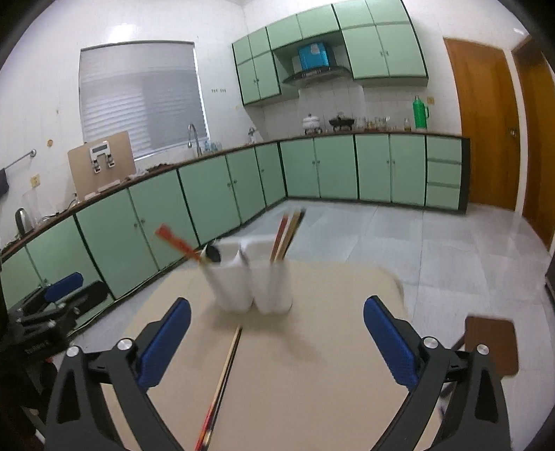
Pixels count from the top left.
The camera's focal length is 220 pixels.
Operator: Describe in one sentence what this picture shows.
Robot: A kitchen with cabinets along two walls is seen from behind a gripper's black fingers, with a pale table in front holding pens and white containers.
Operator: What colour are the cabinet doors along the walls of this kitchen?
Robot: The cabinet doors are green.
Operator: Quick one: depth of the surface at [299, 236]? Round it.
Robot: 175 centimeters
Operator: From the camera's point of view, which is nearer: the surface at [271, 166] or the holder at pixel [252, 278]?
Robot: the holder at pixel [252, 278]
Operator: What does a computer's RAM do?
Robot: RAM temporarily stores the data and programs that the computer is currently using.
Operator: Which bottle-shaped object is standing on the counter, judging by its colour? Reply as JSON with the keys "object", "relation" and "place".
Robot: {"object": "green bottle", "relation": "on", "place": "counter"}
